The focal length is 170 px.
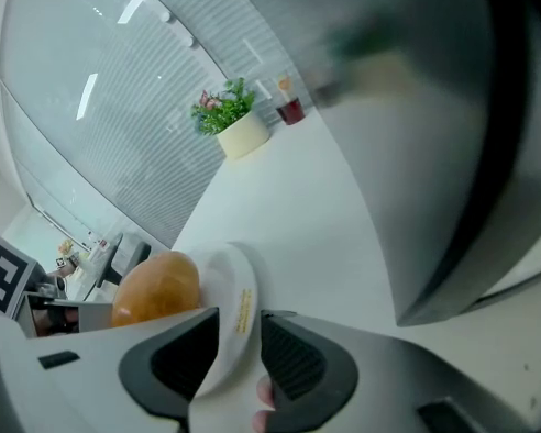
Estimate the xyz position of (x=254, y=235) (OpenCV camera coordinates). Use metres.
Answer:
(-0.017, 0.021, 0.176)

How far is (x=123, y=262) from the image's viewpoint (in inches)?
52.78

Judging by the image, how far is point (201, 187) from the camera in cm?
69.7

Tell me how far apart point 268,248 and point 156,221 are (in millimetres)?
1068

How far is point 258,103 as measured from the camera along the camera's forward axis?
1.286ft

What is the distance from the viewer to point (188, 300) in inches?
4.59

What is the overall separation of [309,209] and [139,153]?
2.568ft

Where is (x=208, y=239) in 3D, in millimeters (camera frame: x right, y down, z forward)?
(-85, 31, 215)

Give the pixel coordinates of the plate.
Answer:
(231, 299)

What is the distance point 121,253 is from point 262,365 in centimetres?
200.8

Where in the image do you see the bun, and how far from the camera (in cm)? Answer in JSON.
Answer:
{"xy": [156, 289], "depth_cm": 10.4}

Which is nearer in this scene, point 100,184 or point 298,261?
point 298,261

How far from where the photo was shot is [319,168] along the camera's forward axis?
0.20m

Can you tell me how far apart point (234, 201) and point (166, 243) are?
116.4 cm

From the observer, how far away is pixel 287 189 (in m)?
0.20

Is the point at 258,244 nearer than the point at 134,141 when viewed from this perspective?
Yes

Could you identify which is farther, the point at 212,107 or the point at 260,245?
the point at 212,107

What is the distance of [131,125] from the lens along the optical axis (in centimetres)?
47.6

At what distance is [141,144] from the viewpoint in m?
0.54
